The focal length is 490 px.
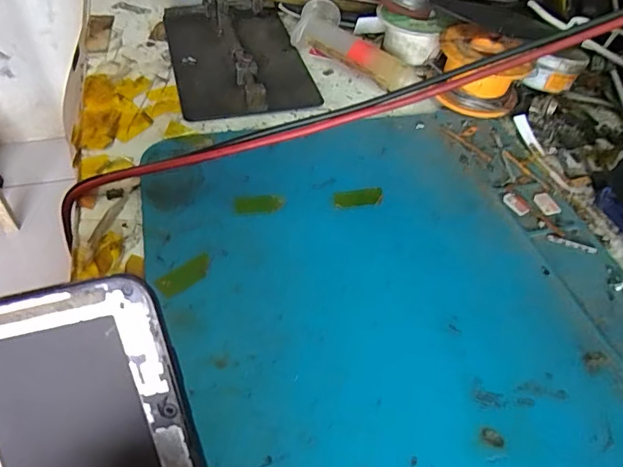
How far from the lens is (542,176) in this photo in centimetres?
25.4

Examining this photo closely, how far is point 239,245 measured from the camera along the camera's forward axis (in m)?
0.206

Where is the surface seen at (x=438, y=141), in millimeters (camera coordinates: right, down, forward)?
(68, -50, 262)

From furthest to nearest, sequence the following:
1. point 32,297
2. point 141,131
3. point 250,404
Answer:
point 141,131
point 250,404
point 32,297

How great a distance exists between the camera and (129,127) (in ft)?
0.812

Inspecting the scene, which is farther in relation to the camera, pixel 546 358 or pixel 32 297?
pixel 546 358

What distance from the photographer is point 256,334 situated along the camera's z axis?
7.21 inches

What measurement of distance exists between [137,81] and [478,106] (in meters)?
0.196

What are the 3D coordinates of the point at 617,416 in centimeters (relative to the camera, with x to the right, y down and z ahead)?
(10.5, 6.2, 17.8)

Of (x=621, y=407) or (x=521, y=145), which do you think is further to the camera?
(x=521, y=145)

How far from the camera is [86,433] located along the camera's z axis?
0.413ft

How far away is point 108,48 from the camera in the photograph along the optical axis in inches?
11.49

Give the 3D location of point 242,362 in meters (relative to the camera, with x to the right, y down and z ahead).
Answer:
(-0.024, 0.045, 0.174)

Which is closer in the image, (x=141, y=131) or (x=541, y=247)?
(x=541, y=247)

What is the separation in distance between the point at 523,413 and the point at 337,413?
0.064 m

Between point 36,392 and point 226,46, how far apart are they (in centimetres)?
23.7

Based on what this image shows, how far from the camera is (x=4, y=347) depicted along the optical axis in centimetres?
11.8

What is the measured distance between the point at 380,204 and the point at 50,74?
1476 millimetres

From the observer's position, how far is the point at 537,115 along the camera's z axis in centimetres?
28.0

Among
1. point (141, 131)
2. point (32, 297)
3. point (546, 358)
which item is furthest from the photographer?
point (141, 131)

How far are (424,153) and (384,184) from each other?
0.034m

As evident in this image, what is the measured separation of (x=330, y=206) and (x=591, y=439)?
0.424 feet

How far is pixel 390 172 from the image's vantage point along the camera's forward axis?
0.243 m
